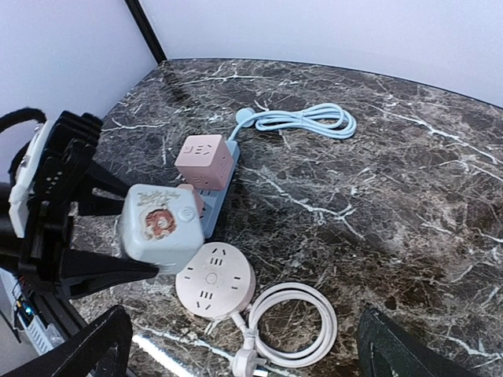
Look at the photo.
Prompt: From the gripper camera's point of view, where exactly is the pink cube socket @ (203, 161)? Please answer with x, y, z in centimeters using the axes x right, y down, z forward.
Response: (-5.6, -3.8, 36.1)

